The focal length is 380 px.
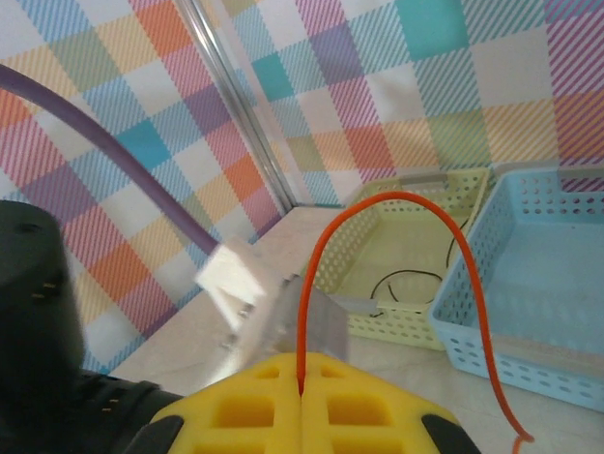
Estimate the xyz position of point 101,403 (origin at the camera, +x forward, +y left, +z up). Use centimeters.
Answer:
(15.7, 8.4, -7.4)

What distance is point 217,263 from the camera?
0.137 meters

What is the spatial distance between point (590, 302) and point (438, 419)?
1.480ft

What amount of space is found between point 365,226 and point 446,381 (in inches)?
12.57

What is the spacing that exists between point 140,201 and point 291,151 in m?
0.347

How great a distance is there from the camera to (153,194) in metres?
0.147

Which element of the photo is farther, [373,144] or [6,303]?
[373,144]

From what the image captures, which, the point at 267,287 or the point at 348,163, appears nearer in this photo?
the point at 267,287

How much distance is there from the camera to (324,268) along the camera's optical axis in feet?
1.898

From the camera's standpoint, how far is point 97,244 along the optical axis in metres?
0.694

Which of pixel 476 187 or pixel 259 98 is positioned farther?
pixel 259 98

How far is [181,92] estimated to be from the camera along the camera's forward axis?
786 millimetres

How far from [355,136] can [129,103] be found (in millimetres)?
436

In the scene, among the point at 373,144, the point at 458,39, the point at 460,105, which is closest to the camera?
the point at 458,39

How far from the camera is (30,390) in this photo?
0.396 ft

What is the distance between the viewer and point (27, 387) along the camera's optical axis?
4.68 inches

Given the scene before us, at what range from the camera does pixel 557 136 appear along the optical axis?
0.504m

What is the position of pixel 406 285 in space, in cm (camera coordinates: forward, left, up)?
(54.5, -14.9, -8.3)

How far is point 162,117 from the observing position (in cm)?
76.3

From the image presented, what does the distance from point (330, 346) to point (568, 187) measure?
1.667 feet

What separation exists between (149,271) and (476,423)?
2.085 ft

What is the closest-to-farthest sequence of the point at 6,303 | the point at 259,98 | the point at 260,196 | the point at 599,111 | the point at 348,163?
the point at 6,303 < the point at 599,111 < the point at 348,163 < the point at 259,98 < the point at 260,196

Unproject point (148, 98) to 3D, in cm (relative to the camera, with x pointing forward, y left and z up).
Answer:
(74.1, 30.3, 25.3)
